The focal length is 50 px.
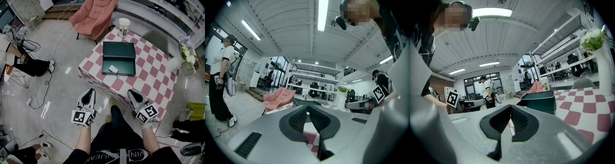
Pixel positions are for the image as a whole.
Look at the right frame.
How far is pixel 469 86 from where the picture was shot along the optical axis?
3619 mm

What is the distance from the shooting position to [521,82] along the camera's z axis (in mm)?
4892

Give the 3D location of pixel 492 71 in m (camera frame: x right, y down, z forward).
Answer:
(-1.892, -0.982, 4.311)

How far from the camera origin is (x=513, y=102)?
107.58 inches

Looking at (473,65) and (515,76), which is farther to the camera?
(515,76)

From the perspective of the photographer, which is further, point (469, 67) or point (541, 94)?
point (469, 67)

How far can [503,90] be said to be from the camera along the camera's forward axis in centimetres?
445.4

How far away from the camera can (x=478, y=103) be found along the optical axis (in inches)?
7.57

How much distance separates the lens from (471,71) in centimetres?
334.7

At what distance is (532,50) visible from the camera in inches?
233.38

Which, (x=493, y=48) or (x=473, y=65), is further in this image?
(x=473, y=65)

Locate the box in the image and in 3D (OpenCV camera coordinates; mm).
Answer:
(540,101), at (187, 131, 291)

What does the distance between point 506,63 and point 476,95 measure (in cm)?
374.5

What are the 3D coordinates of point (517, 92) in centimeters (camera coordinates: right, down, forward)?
(44.5, 90.7, 428.5)

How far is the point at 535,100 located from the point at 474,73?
4984 millimetres

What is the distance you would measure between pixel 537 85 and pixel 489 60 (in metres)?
3.11

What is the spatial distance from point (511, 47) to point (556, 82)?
2625 millimetres

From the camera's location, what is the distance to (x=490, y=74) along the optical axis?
14.306 feet
